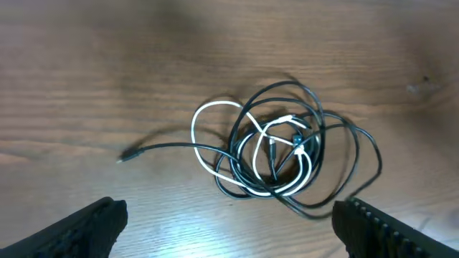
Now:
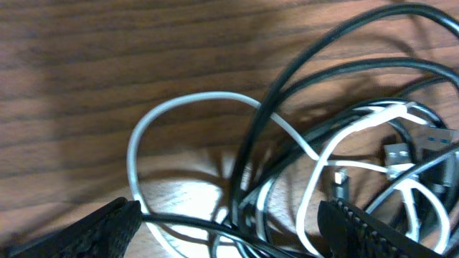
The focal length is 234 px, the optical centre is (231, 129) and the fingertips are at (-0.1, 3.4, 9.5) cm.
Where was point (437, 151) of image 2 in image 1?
[308, 136]
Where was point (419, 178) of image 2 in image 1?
[304, 148]
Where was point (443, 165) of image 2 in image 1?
[312, 143]
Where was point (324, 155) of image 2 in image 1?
[264, 130]
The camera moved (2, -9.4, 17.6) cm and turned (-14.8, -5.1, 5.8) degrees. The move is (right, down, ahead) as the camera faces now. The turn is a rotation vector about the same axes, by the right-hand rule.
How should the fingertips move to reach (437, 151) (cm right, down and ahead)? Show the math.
In image 1: (308, 136)
Lens distortion: small
Corrected for the turn = (308, 136) rotated by (14.8, 5.1, -5.8) degrees = (332, 64)
Parallax in x = 332 - 437 = -105 px
Pixels from centre = 332 - 231 = 101 px
Depth = (focal length * move right - pixels from centre * move ahead) / parallax = (234 * 2 - 101 * 17.6) / (-105) = (468 - 1777.6) / (-105) = -1309.6 / (-105) = 12.5 cm
Right of the camera ≈ 11.2 cm
Down from the camera ≈ 1.2 cm
Offset = (right, down, depth) - fingertips = (11.2, 1.2, 12.5) - (-0.1, 3.4, 9.5) = (11.3, -2.2, 3.0) cm
Would the fingertips close on that exact spot? no
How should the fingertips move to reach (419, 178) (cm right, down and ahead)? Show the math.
In image 1: (304, 148)
Lens distortion: small
Corrected for the turn = (304, 148) rotated by (14.8, 5.1, -5.8) degrees = (328, 78)
Parallax in y = 78 - 178 = -100 px
Pixels from centre = 78 - 129 = -51 px
Depth = (focal length * move down - pixels from centre * move ahead) / parallax = (234 * (-9.4) - (-51) * 17.6) / (-100) = (-2199.6 - (-897.6)) / (-100) = -1302 / (-100) = 13.0 cm
Right of the camera ≈ 10.6 cm
Down from the camera ≈ 2.8 cm
Offset = (right, down, depth) - fingertips = (10.6, 2.8, 13.0) - (-0.1, 3.4, 9.5) = (10.7, -0.6, 3.5) cm
Would the fingertips close on that exact spot? no
